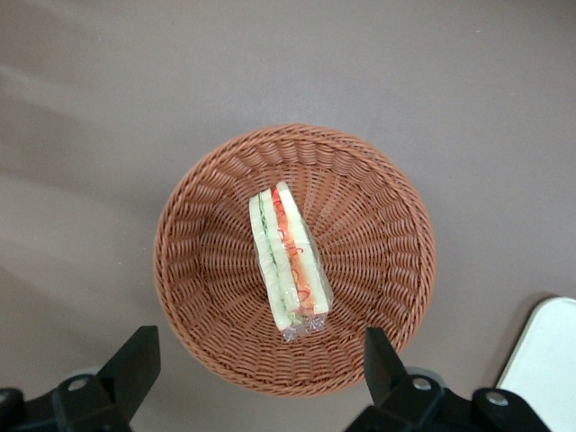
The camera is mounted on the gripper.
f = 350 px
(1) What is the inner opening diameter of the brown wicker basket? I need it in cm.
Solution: 27.3
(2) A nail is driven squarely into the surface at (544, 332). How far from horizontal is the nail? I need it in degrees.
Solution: 88
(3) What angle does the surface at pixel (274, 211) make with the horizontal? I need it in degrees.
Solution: 50
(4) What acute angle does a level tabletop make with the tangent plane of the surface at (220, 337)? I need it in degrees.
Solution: 55
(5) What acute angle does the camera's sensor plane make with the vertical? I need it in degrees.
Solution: 82
